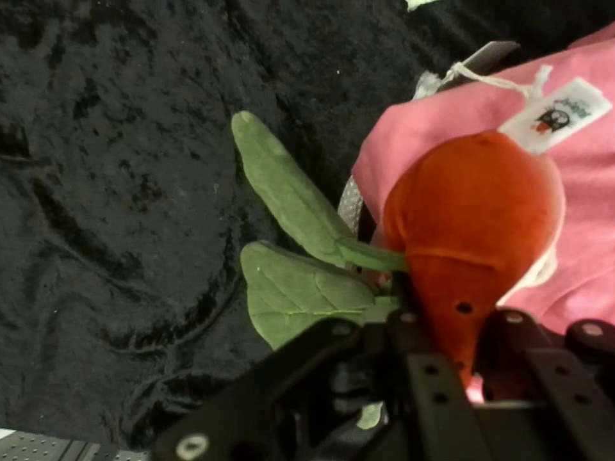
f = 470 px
<question>Please report the distance between the lens and the point at (x=138, y=426).</question>
<answer>357 mm</answer>
<question>Compared to the point at (x=53, y=123), how much farther from the lens is the point at (x=175, y=405)?</question>
<answer>53 mm</answer>
<question>Depth of the point at (x=451, y=424) from the viewer?</question>
<answer>77 mm</answer>
<question>The point at (x=234, y=357): less than 800 mm from camera? Return a boolean.</question>
<answer>true</answer>
<question>Depth reading at the point at (x=176, y=417)?</question>
<answer>347 mm</answer>
